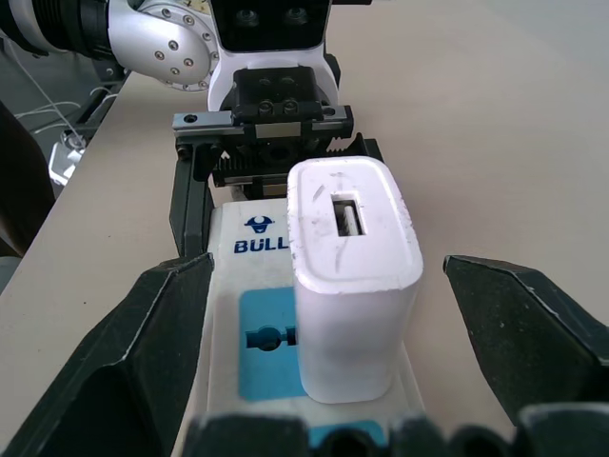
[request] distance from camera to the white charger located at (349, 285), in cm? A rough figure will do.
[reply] 7 centimetres
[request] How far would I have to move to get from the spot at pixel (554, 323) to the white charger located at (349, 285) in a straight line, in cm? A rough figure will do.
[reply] 4 centimetres
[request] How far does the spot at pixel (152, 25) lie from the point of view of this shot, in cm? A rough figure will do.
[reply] 22 centimetres
